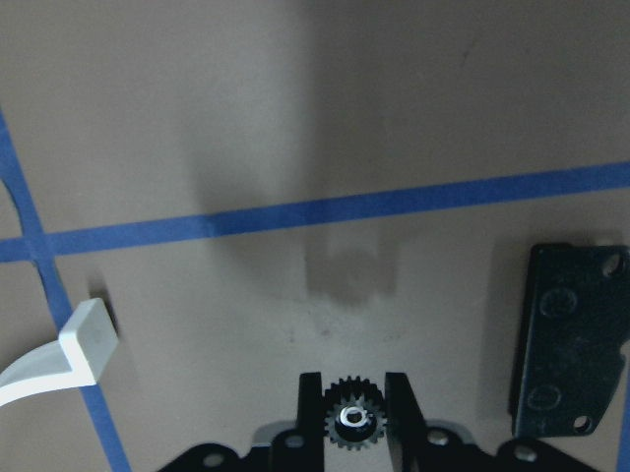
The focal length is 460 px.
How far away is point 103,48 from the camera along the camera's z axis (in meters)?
0.16

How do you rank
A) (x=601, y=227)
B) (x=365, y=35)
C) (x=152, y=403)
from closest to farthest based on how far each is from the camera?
(x=365, y=35)
(x=601, y=227)
(x=152, y=403)

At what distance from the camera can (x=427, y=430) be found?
118mm

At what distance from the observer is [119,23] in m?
0.16

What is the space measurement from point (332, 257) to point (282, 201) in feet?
0.10

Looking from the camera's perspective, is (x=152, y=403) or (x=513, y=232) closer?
(x=513, y=232)

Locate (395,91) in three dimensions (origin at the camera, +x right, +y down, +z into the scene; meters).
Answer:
(0.026, -0.051, 0.165)

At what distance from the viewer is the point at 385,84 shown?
0.537ft

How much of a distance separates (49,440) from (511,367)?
0.22 meters

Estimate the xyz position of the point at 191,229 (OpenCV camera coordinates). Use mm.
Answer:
(-52, -2, 183)

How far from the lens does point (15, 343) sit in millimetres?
204

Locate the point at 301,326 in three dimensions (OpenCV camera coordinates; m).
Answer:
(-0.009, 0.040, 0.200)

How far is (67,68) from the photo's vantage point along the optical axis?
16.1 centimetres

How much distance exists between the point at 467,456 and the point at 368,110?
11.5cm

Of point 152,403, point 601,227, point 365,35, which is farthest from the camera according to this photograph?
point 152,403

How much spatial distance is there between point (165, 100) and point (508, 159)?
0.420ft

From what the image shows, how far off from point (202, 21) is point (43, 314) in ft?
0.46

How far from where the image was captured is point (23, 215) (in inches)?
7.16

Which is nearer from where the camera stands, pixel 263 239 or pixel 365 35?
pixel 365 35

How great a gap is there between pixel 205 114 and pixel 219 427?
5.76 inches

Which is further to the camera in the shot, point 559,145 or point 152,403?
point 152,403

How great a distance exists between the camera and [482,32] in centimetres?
15.7

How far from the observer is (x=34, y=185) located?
177 millimetres
